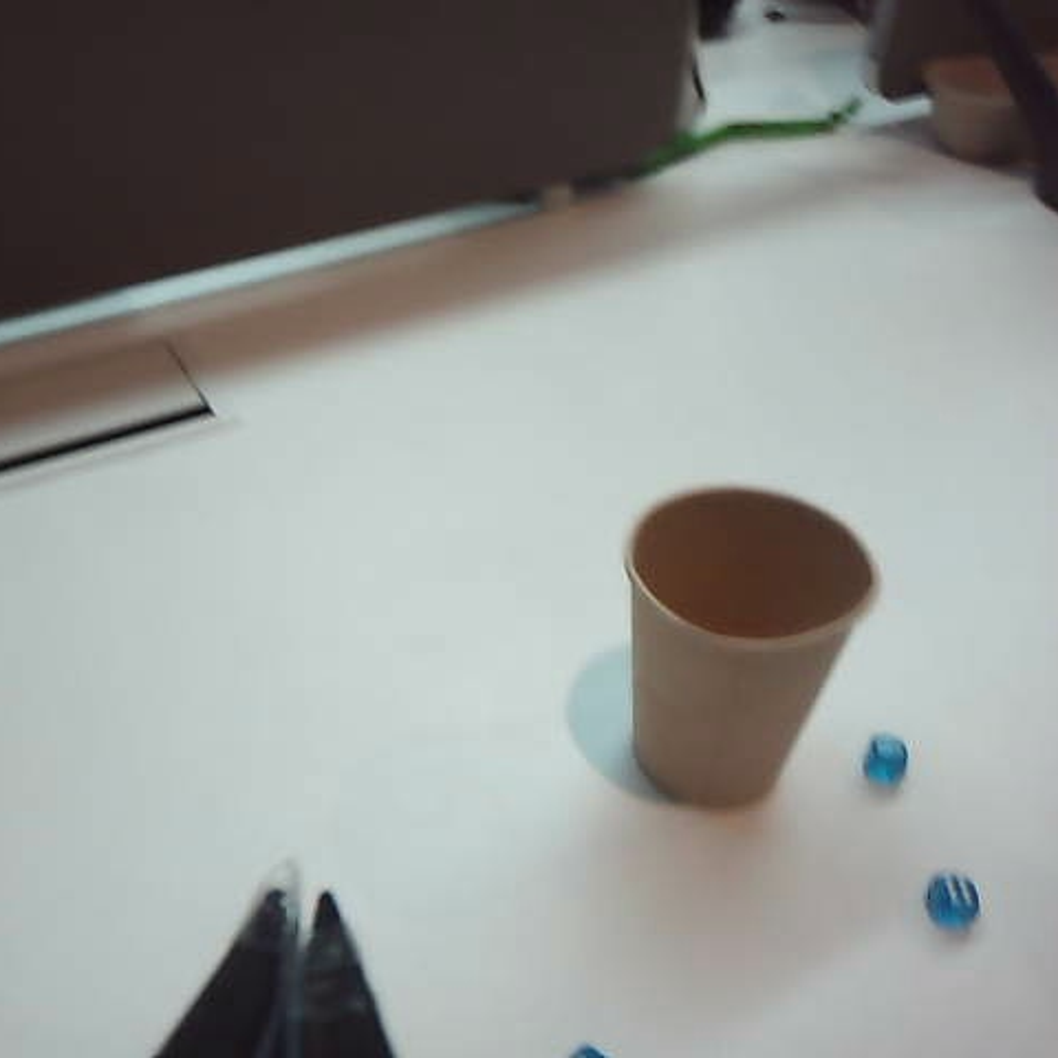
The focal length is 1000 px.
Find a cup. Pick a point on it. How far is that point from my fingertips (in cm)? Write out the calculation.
Where the fingertips would meet: pixel (295, 932), depth ≈ 9.5 cm
Cup: pixel (754, 585), depth ≈ 35.0 cm
Forward = object depth - fingertip depth = 35.0 - 9.5 = 25.5 cm
Right of the fingertips ≈ 13.5 cm
Down from the fingertips ≈ -1.9 cm
Straight-line distance = √(forward² + right² + down²) = √(25.5² + 13.5² + (-1.9)²) = 28.9 cm
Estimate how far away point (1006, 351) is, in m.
0.571
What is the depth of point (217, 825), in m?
0.355
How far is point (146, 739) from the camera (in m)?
0.385
